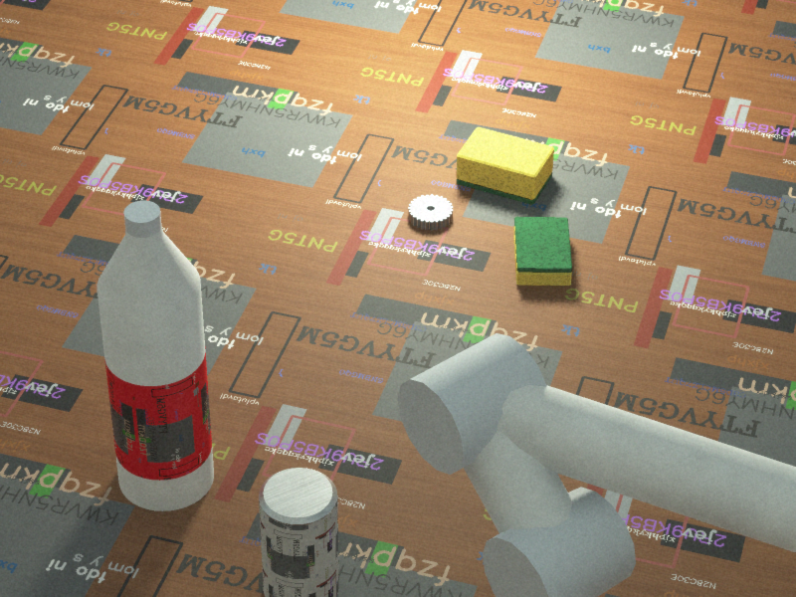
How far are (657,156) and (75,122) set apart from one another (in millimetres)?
660

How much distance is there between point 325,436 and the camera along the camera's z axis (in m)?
1.916

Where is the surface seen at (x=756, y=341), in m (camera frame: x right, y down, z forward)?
(0.359, 0.043, 2.025)

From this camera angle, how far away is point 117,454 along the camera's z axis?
1.826 metres

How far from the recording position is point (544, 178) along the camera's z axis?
220.4 centimetres

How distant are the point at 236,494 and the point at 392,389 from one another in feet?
0.662

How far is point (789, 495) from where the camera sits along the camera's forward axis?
1.548m

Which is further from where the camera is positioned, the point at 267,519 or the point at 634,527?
the point at 634,527

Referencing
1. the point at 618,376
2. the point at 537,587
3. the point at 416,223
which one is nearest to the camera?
the point at 537,587

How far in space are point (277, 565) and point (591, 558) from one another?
0.941 ft

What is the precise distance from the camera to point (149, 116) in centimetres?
231.1

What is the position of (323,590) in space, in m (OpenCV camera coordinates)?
(-0.064, 0.250, 1.732)

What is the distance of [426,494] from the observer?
1860 millimetres

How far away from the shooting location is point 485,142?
2211 mm

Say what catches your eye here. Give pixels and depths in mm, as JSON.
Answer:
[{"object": "bottle", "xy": [156, 366], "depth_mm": 1726}]

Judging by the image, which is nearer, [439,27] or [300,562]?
[300,562]

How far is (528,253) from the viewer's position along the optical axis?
6.859ft

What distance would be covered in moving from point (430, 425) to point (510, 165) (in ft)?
2.106
